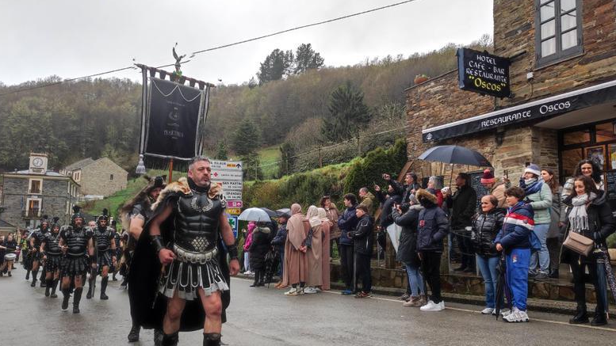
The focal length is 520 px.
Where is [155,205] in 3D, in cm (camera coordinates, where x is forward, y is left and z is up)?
(490, 145, -31)

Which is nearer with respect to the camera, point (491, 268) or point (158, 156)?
point (491, 268)

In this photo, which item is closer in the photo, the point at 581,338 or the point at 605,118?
the point at 581,338

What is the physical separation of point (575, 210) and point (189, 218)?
17.5 ft

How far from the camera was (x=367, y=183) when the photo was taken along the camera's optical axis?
18.2m

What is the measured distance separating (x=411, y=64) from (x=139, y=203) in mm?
56774

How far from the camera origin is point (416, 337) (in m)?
6.18

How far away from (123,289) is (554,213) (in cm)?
1041

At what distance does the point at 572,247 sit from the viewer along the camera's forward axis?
6.96 m

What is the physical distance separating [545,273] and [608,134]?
15.3 feet

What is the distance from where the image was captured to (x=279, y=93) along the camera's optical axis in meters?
74.0

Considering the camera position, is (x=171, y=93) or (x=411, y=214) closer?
(x=411, y=214)

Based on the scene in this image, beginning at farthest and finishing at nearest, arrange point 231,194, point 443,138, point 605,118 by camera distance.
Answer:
point 231,194, point 443,138, point 605,118

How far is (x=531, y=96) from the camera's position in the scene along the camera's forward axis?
12.7 m

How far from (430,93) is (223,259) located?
38.6 feet

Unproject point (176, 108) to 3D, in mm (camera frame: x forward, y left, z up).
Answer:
(13439, 3424, 1690)

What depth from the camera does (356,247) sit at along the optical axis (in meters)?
10.6

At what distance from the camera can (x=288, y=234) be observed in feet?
39.5

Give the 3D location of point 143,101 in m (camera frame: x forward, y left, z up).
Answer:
(12.97, 4.15, 1.79)

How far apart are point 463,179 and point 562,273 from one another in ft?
8.38

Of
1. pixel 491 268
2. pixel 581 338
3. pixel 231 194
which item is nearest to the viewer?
pixel 581 338

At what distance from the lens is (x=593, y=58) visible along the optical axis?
37.2 ft

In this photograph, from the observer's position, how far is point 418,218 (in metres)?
9.14
